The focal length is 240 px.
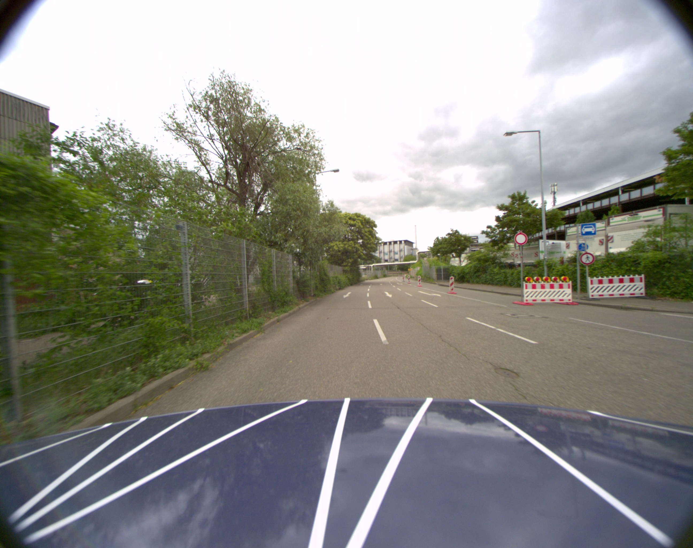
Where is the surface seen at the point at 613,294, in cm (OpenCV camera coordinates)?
(1238, 84, 1134)

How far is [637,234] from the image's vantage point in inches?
524

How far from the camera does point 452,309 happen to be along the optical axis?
10393 mm

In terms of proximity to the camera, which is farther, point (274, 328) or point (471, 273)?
point (471, 273)

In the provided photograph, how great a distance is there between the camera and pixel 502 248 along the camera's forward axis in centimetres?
2590

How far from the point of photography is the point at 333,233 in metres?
14.0

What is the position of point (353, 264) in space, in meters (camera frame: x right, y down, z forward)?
(0.85, -1.87, 37.36)

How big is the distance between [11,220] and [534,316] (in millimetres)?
11580

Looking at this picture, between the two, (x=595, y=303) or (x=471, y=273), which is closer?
(x=595, y=303)

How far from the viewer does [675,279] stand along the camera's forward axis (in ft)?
33.7

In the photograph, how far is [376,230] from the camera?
41.6 meters

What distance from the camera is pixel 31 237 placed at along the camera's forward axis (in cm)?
252

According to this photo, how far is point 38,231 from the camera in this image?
8.22 ft

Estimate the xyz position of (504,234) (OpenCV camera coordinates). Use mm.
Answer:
(13368, -3584, 20731)

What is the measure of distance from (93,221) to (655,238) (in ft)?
70.1

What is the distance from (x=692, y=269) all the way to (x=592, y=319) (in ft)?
21.4

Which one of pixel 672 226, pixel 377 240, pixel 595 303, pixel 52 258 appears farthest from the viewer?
pixel 377 240

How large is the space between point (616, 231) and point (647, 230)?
8.57 ft

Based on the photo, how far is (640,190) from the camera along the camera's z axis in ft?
123

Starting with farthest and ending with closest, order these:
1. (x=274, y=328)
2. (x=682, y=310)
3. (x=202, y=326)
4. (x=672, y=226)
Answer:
(x=672, y=226), (x=682, y=310), (x=274, y=328), (x=202, y=326)

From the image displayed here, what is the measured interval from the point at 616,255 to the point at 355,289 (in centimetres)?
1688

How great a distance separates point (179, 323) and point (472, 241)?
126 ft

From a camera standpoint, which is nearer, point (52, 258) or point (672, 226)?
point (52, 258)
